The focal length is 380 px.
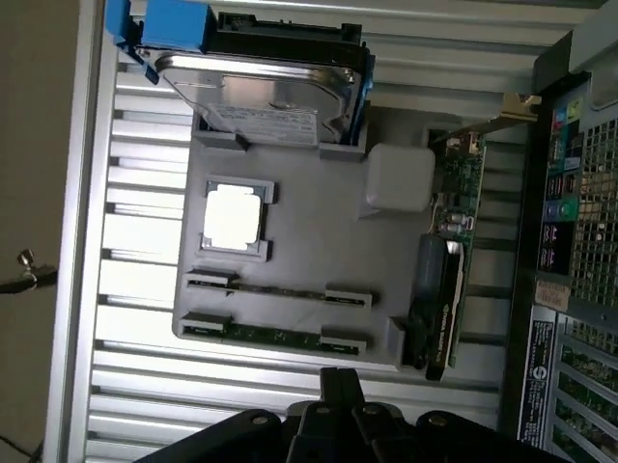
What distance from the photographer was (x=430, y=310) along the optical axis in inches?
9.65

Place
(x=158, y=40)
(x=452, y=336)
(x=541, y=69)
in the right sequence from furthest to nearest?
1. (x=541, y=69)
2. (x=452, y=336)
3. (x=158, y=40)

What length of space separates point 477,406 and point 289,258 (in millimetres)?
198

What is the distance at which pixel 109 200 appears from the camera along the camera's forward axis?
325mm

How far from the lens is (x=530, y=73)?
305 millimetres

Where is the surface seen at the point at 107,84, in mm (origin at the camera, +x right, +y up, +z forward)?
(-172, 130, 322)

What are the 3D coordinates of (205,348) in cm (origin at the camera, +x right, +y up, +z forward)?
(-8.7, -9.6, 32.1)

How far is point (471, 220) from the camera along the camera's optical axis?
22.9 cm

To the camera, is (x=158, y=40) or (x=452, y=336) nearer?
(x=158, y=40)

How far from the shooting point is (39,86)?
111.0cm

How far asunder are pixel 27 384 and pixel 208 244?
3.976 ft

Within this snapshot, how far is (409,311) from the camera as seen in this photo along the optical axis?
282mm

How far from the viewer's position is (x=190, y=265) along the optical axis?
1.032ft

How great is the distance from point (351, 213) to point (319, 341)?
10.5 cm

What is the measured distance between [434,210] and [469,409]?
0.572 feet

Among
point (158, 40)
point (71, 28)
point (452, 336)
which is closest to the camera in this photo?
point (158, 40)

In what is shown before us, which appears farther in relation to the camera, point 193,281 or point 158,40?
point 193,281

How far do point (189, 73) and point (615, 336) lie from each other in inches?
11.37

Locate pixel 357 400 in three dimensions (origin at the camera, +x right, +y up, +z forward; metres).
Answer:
(0.016, -0.053, 0.123)

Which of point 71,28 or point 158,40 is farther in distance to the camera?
point 71,28

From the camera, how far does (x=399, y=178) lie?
0.170 m

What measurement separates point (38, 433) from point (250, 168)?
129.3 cm

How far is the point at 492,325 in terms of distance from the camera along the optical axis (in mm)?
310
